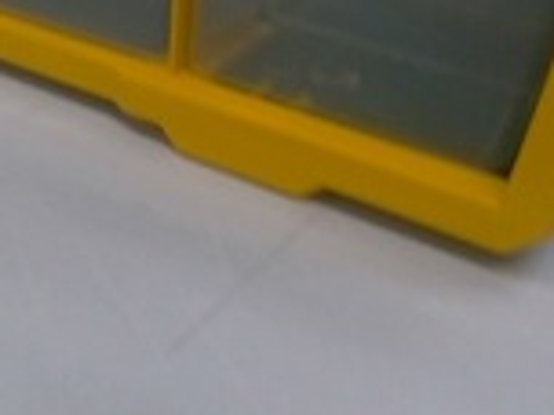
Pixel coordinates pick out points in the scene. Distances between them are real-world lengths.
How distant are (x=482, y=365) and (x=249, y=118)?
0.107m

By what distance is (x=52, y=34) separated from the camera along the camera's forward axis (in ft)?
0.999

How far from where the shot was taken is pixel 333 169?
0.854 feet

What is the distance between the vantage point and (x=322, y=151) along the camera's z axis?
25.9cm

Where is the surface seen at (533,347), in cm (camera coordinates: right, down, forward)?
(7.1, 4.0, 23.2)

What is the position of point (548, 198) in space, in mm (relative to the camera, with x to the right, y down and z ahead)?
(73, -2, 231)

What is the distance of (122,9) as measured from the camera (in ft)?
0.942

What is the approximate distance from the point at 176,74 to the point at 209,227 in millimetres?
61

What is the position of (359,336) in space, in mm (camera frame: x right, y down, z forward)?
(22, 37, 225)

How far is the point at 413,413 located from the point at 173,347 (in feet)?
0.211

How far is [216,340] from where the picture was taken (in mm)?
215

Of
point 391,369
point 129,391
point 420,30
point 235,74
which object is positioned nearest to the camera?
point 129,391

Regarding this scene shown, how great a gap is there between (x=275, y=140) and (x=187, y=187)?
35 mm

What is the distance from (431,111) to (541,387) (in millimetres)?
86

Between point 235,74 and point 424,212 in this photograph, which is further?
point 235,74

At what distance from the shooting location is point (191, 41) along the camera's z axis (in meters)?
0.279

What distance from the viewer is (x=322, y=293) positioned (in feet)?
0.780

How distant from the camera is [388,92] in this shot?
0.836ft

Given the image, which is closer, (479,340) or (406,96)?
(479,340)

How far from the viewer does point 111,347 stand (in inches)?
8.12

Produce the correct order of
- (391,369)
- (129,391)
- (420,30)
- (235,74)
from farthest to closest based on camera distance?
(235,74)
(420,30)
(391,369)
(129,391)

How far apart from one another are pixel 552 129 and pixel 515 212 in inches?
1.03

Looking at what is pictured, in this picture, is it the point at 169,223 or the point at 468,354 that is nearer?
the point at 468,354
